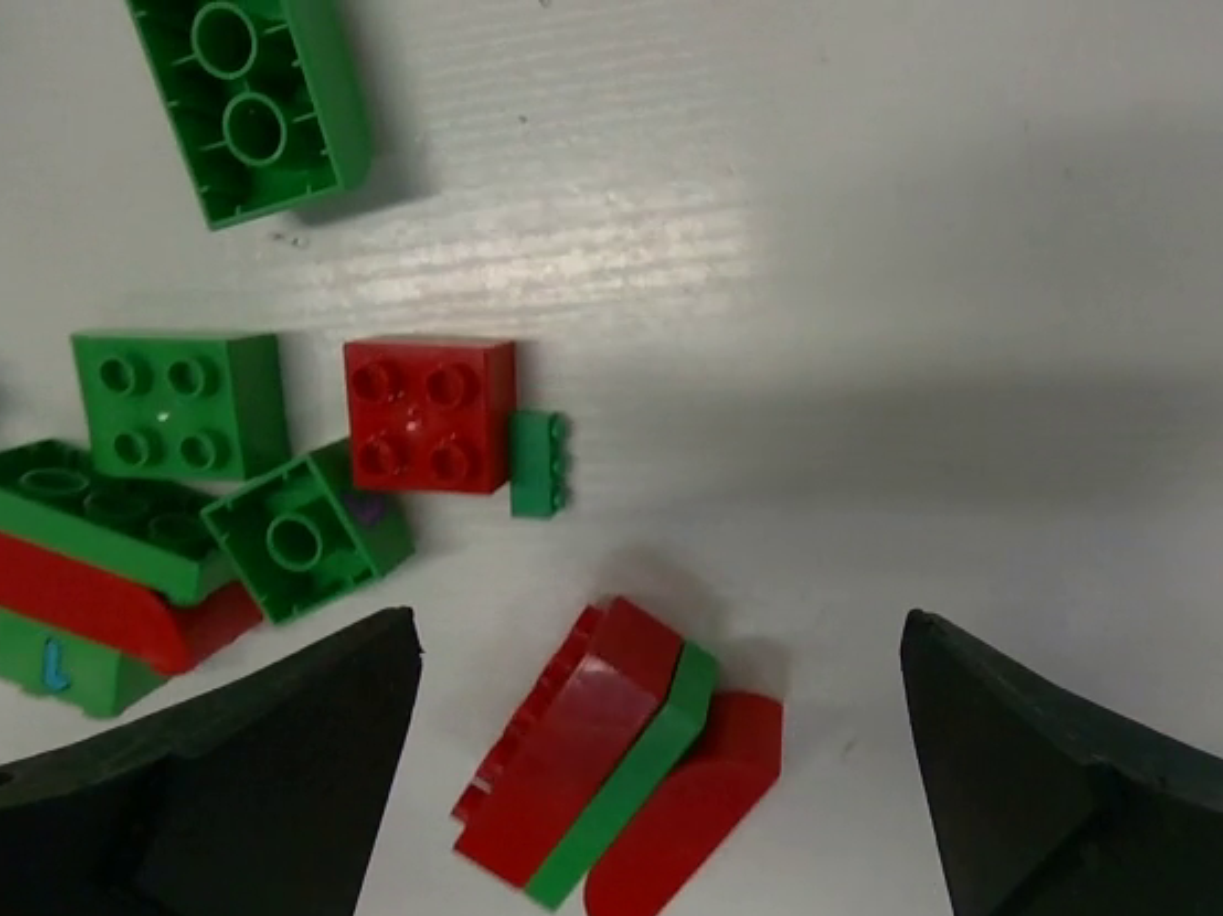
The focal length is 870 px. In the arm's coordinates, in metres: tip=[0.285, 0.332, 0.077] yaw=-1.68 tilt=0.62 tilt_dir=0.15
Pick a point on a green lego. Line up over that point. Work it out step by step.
Green lego: at (257, 76)
Spot straight below the gripper: (710, 543)
Gap right in the picture: about -0.085 m
Gap up in the picture: about 0.096 m
Picture right, in the arm's axes = (cos(yaw), sin(yaw)) = (cos(-1.68), sin(-1.68)) = (-0.109, -0.994)
Picture up, in the arm's axes = (-sin(yaw), cos(yaw)) = (0.994, -0.109)
Move = gap right * picture right + gap up * picture up = -0.085 * (-0.109, -0.994) + 0.096 * (0.994, -0.109) = (0.105, 0.074) m
New position = tip + move = (0.285, 0.332) + (0.105, 0.074) = (0.390, 0.406) m
Distance to move = sqrt(0.105^2 + 0.074^2) = 0.128 m
Lined up before moving (within 0.02 m)? 0.128 >= 0.02, so no
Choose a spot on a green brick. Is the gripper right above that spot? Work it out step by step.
Green brick: at (678, 722)
Spot straight below the gripper: (710, 543)
Gap right in the picture: about -0.001 m
Gap up in the picture: about -0.030 m
Picture right, in the arm's axes = (cos(yaw), sin(yaw)) = (cos(-1.68), sin(-1.68)) = (-0.109, -0.994)
Picture up, in the arm's axes = (-sin(yaw), cos(yaw)) = (0.994, -0.109)
Move = gap right * picture right + gap up * picture up = -0.001 * (-0.109, -0.994) + (-0.030) * (0.994, -0.109) = (-0.030, 0.004) m
New position = tip + move = (0.285, 0.332) + (-0.030, 0.004) = (0.255, 0.336) m
Distance to move = sqrt((-0.030)^2 + 0.004^2) = 0.030 m
Lined up (within 0.02 m)? 0.030 >= 0.02, so no
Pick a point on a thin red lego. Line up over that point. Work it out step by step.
Thin red lego: at (433, 402)
Spot straight below the gripper: (710, 543)
Gap right in the picture: about -0.053 m
Gap up in the picture: about 0.034 m
Picture right, in the arm's axes = (cos(yaw), sin(yaw)) = (cos(-1.68), sin(-1.68)) = (-0.109, -0.994)
Picture up, in the arm's axes = (-sin(yaw), cos(yaw)) = (0.994, -0.109)
Move = gap right * picture right + gap up * picture up = -0.053 * (-0.109, -0.994) + 0.034 * (0.994, -0.109) = (0.040, 0.049) m
New position = tip + move = (0.285, 0.332) + (0.040, 0.049) = (0.325, 0.381) m
Distance to move = sqrt(0.040^2 + 0.049^2) = 0.063 m
Lined up before moving (within 0.02 m)? 0.063 >= 0.02, so no
